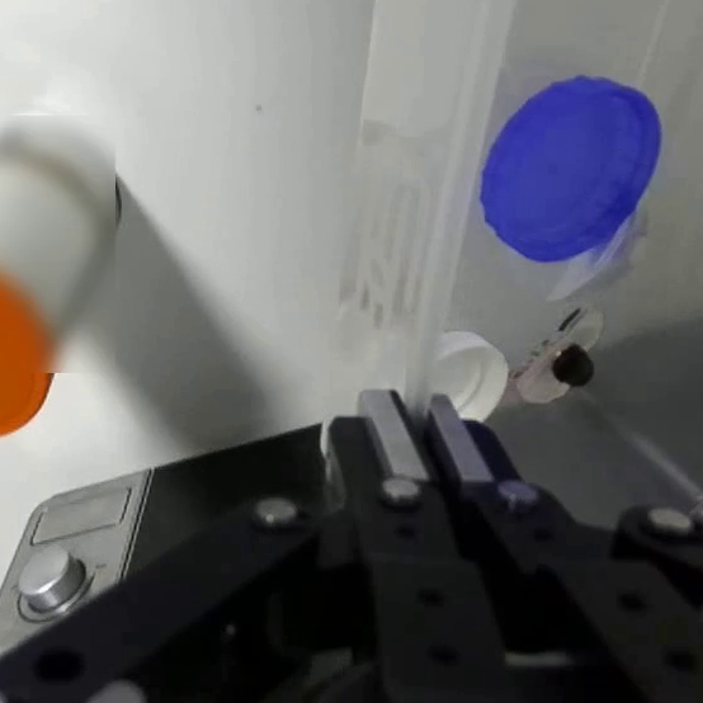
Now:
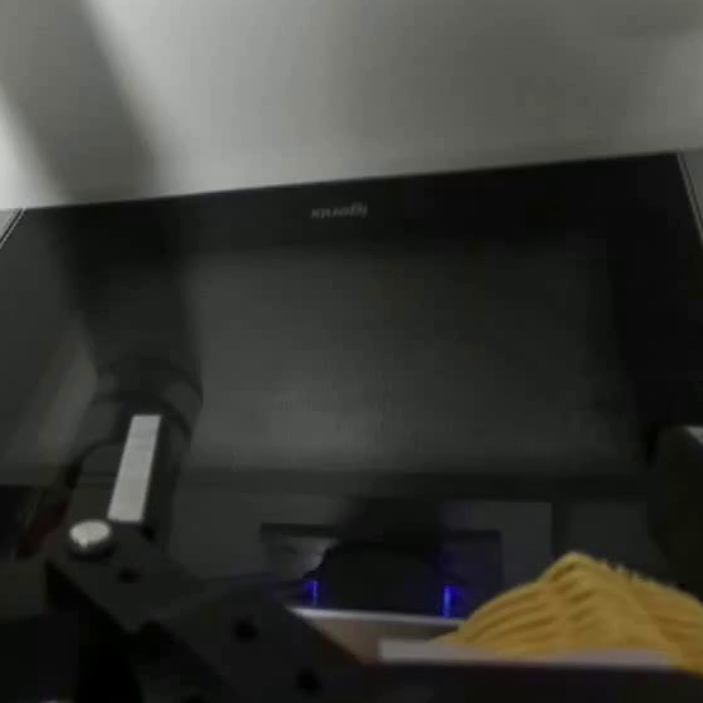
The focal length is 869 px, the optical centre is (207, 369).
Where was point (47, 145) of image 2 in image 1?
[165, 406]
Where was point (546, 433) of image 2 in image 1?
out of view
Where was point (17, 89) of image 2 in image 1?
[130, 363]
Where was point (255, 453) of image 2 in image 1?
out of view
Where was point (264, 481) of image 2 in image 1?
out of view
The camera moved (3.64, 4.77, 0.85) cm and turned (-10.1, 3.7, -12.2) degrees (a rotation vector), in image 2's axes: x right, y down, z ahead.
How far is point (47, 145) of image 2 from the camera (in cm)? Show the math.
Match in image 1: (165, 406)
Lens distortion: small
With the camera's turn undone = (165, 406) rotated by (10.1, -3.7, 12.2) degrees = (118, 237)
Disparity in y = 237 - 145 = 92 px
Pixels from centre = 237 - 369 = -132 px
Depth = (focal length * move down - pixels from centre * move ahead) / disparity = (869 * 4.77 - (-132) * 0.85) / 92 = (4145.13 - (-112.2)) / 92 = 4257.33 / 92 = 46.3 cm
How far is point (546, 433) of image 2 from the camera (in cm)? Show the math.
Match in image 1: out of view, so can't triangulate
Depth ~ 27.7 cm
